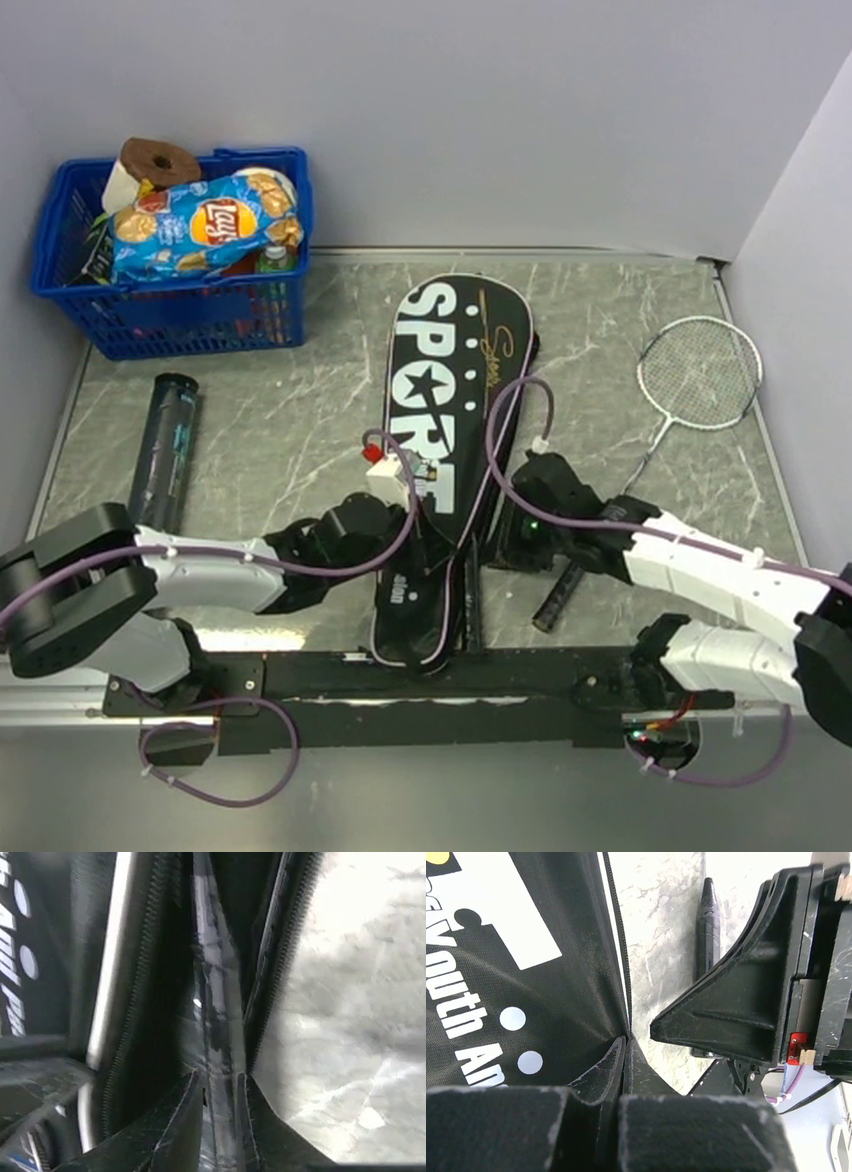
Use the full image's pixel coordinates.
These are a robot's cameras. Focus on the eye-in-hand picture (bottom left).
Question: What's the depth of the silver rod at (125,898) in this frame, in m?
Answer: ~0.123 m.

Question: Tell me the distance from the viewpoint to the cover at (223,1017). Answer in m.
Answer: ~0.152 m.

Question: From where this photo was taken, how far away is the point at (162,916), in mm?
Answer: ~134 mm.

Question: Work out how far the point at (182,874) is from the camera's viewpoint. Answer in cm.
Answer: ~13.4 cm.

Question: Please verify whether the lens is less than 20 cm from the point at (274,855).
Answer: Yes.

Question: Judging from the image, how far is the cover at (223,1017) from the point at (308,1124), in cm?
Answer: ~7.2 cm.

